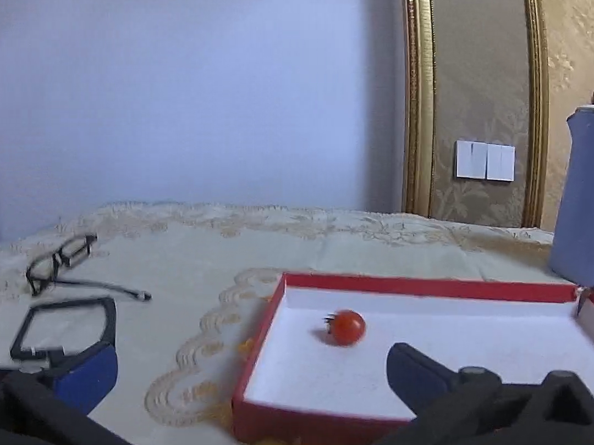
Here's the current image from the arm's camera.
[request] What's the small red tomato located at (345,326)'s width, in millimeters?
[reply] 28 mm
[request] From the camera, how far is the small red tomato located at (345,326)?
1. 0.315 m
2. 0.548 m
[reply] 1
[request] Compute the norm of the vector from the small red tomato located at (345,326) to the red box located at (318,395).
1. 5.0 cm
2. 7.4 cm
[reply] 2
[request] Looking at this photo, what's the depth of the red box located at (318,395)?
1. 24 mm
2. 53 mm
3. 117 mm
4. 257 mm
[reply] 4
